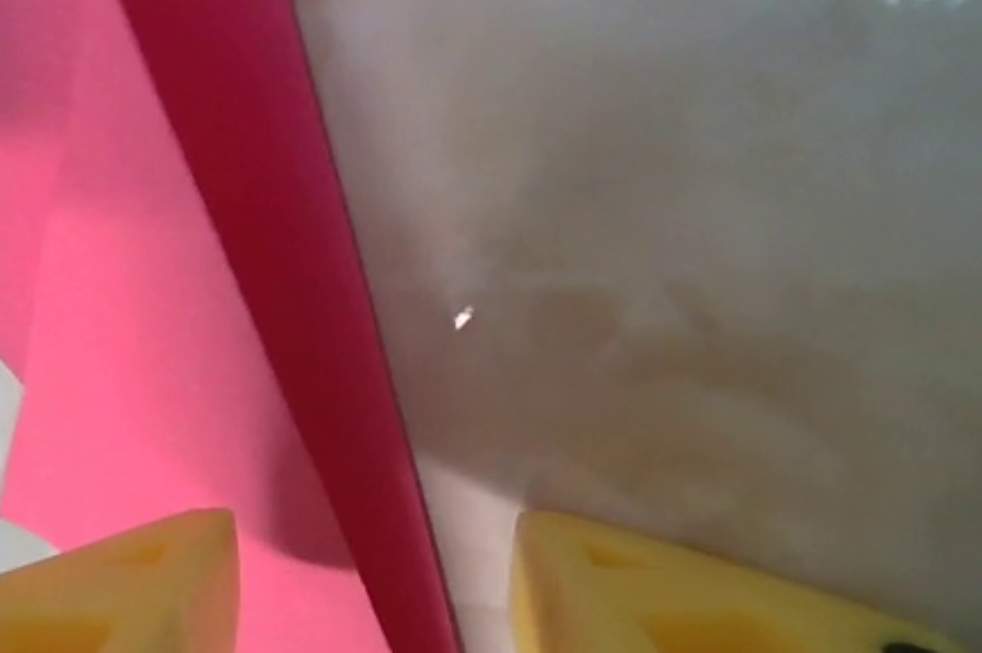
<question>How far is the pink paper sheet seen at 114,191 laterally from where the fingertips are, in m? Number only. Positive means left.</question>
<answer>+0.032</answer>
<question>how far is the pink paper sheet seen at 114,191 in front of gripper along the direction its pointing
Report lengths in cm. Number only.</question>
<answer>3.1</answer>
